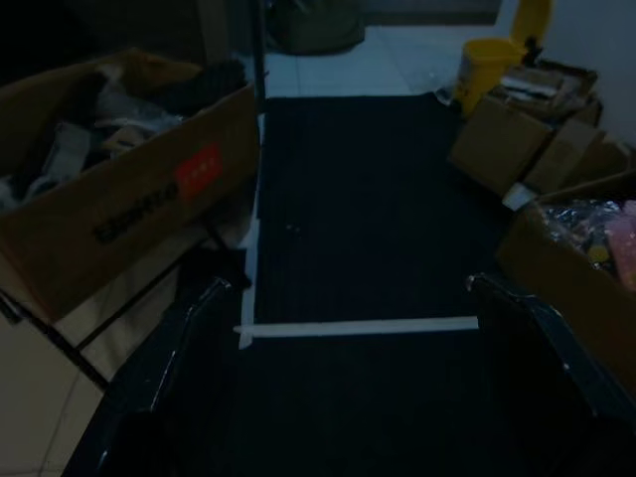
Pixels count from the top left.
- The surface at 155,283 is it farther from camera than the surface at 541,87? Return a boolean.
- false
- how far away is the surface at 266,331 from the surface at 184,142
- around 0.551 m
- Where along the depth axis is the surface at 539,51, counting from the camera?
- around 1.334 m
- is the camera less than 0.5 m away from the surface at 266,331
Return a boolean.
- false
